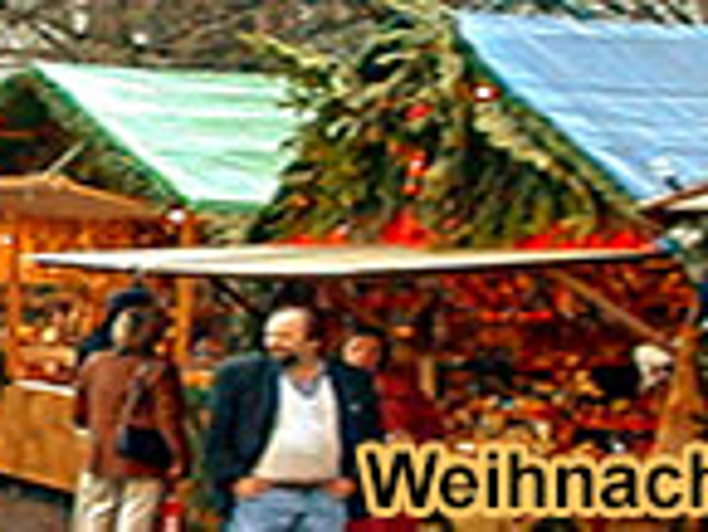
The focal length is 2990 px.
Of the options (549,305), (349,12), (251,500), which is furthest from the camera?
(349,12)

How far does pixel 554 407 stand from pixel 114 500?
5.38 feet

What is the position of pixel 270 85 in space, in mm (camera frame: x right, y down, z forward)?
(-452, -989, 16443)

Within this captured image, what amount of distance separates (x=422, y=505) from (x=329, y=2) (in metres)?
16.6

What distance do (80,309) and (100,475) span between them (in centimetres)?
422

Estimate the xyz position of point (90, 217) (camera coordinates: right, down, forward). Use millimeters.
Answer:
(-1289, -241, 14683)

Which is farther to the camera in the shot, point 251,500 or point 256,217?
point 256,217

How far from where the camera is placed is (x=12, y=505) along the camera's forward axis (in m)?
14.7

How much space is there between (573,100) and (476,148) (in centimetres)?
44

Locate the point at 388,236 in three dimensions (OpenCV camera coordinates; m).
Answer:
(0.13, -0.11, 11.39)

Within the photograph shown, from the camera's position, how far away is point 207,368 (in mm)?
13447

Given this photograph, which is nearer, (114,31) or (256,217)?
(256,217)

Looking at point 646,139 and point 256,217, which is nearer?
point 646,139

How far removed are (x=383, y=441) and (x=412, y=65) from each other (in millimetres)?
1789

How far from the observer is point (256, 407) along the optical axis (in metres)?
9.32

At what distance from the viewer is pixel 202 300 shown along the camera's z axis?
1361 centimetres

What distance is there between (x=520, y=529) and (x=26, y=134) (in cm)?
561

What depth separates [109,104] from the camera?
46.5 feet

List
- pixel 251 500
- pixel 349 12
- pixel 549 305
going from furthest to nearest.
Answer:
pixel 349 12 → pixel 549 305 → pixel 251 500

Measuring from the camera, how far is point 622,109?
34.4ft

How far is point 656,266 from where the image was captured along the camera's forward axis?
10.1 meters

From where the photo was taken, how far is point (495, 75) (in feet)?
34.0

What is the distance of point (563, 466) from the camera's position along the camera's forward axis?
9680mm
